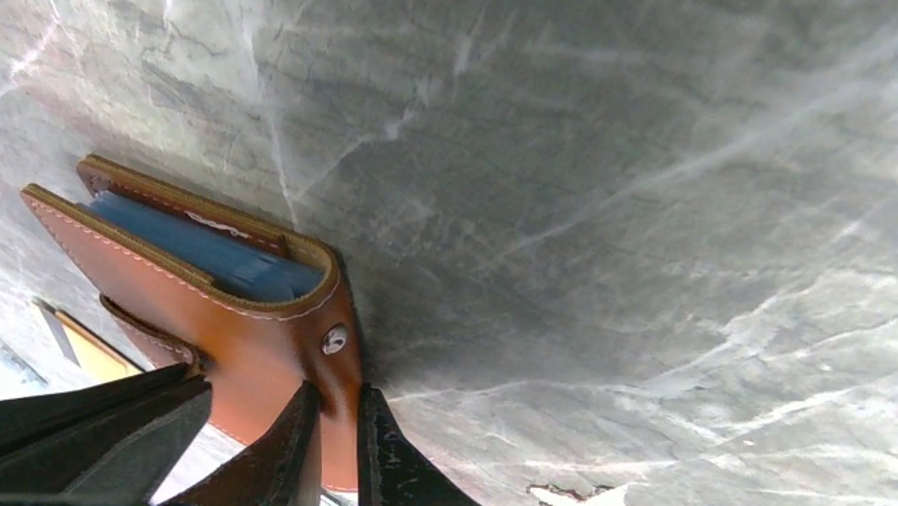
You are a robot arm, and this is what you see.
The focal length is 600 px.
The distance from the fingertips to the card holder located at (263, 346) is 3.3cm.
